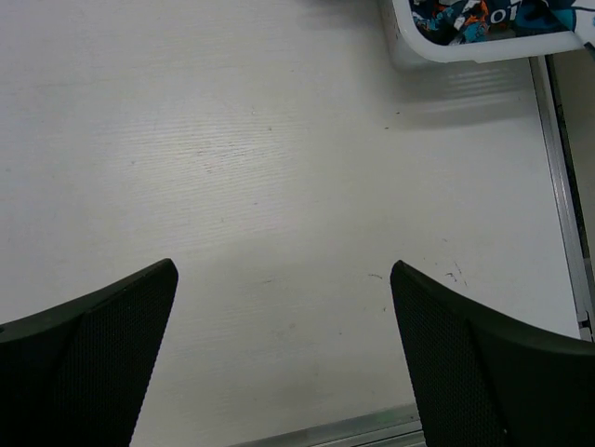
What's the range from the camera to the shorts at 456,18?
12.8 inches

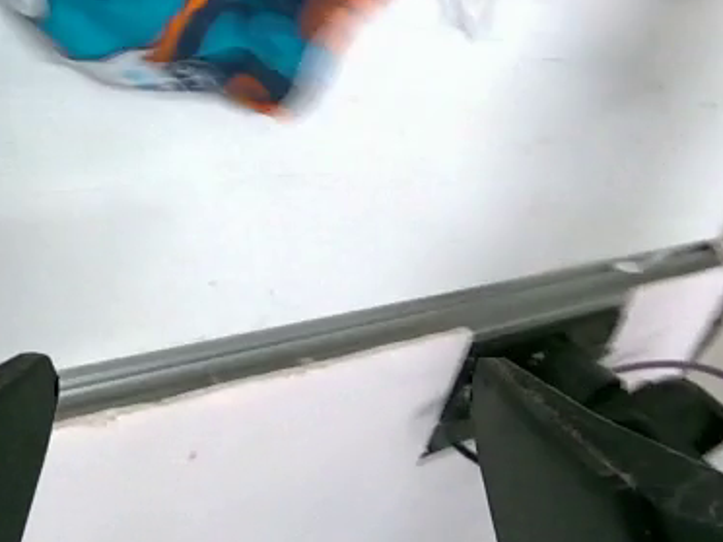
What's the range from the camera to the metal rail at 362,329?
18.8 inches

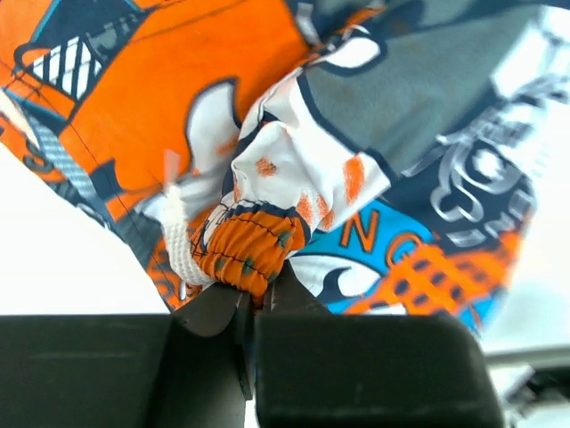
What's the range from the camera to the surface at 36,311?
10.7 inches

